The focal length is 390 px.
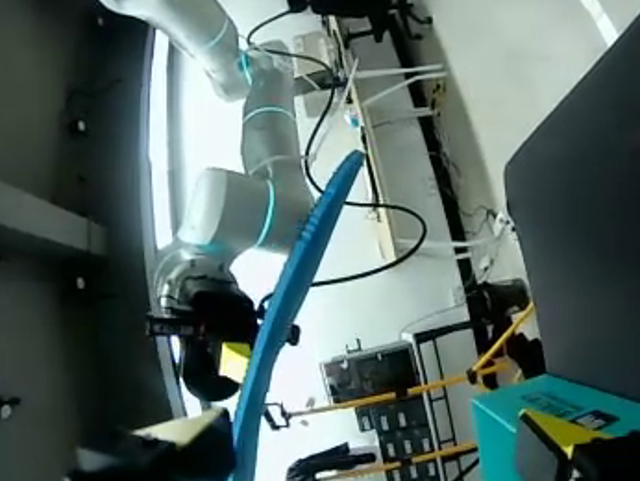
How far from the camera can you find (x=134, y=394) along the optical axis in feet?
9.429

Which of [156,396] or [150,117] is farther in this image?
[150,117]

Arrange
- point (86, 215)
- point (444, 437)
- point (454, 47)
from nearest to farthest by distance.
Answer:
point (454, 47), point (444, 437), point (86, 215)

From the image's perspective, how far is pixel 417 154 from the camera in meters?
3.353

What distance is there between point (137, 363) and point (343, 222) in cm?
211.3

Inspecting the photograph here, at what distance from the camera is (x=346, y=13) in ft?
8.869

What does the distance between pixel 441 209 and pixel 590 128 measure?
9.635 ft

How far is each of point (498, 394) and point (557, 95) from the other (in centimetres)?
146.2

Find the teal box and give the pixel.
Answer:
(509, 465)

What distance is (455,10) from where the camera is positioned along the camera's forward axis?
2.199 m

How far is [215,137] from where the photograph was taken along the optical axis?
3533mm

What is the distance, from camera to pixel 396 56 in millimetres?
3337

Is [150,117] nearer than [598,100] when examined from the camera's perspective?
No

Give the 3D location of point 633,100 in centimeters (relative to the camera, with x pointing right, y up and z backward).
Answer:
(31.7, 15.9, -29.0)

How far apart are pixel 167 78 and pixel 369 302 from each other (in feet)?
10.251

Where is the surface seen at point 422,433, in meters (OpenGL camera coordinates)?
(0.706, -1.367, -2.451)

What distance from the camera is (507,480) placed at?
1.875ft

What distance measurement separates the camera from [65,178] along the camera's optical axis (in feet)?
9.920
